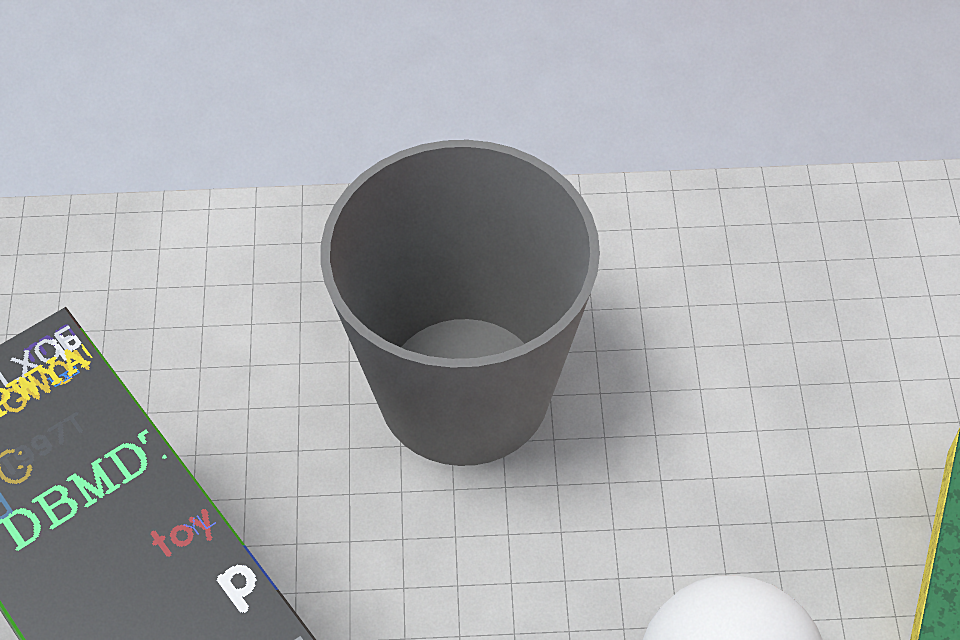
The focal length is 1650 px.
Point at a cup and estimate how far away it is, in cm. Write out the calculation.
Pixel: (461, 291)
Endpoints: (413, 147), (537, 429)
Size in pixels = sqrt((537 - 413)**2 + (429 - 147)**2) = 308 px
Actual size ~ 10.6 cm
Distance from the camera = focal length * actual size / size in pixels = 1650 * 10.6 / 308 = 56.8 cm
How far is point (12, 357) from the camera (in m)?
0.47
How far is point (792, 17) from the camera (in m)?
1.79
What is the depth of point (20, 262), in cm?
61.6
